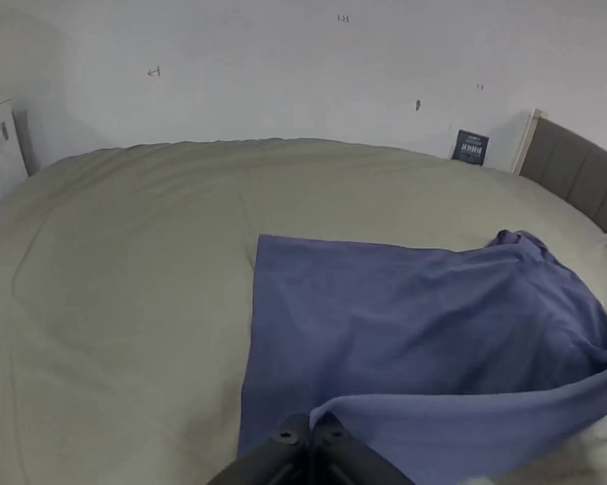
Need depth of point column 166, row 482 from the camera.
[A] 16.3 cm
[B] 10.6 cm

A

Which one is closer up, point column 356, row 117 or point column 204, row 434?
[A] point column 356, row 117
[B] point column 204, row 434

B

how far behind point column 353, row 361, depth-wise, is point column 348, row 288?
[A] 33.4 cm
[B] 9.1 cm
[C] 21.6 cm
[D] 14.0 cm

B

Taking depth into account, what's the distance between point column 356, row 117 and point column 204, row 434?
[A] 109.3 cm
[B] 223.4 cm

A

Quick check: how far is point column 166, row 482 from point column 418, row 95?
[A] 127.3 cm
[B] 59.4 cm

A

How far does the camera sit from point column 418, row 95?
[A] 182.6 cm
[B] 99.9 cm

B

